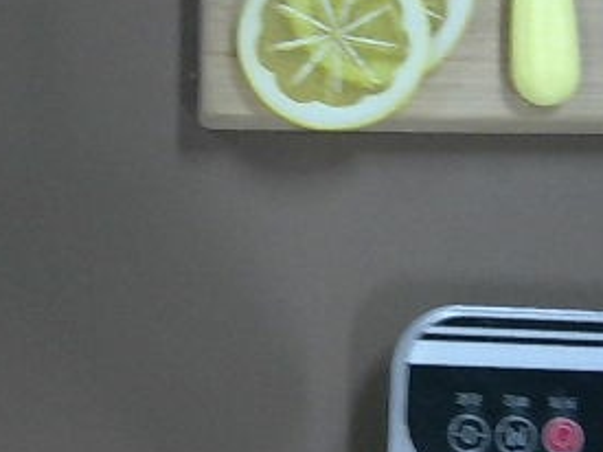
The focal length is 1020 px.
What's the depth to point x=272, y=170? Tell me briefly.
Approximately 12.9 in.
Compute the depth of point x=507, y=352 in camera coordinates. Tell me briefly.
Maybe 12.1 in.
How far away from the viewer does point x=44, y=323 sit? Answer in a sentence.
Its depth is about 12.2 in.
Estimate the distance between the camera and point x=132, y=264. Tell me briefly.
About 12.5 in.
